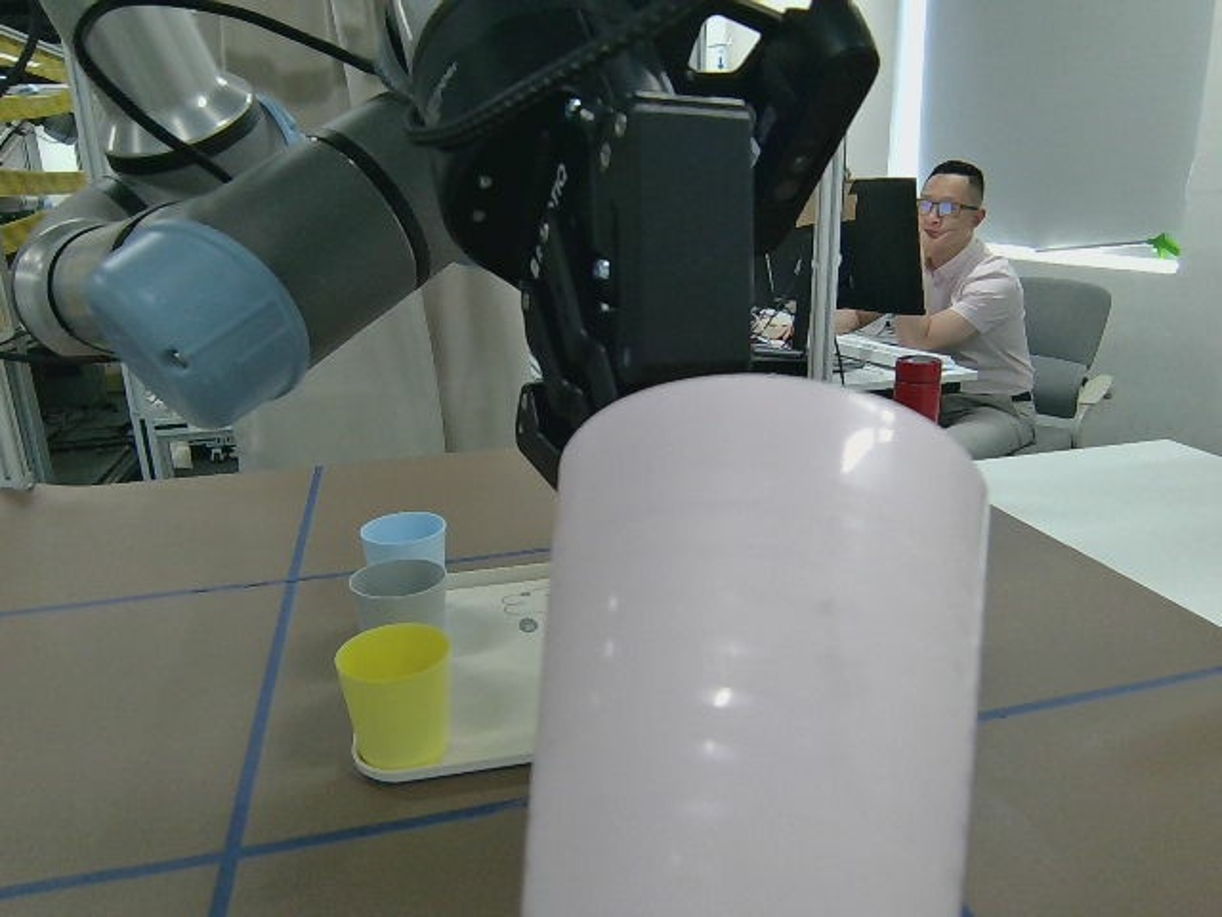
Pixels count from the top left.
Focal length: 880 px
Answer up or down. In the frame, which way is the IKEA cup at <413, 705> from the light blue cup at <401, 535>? down
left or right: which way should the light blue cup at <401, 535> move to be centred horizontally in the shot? right
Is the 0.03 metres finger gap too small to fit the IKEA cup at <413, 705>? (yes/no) yes
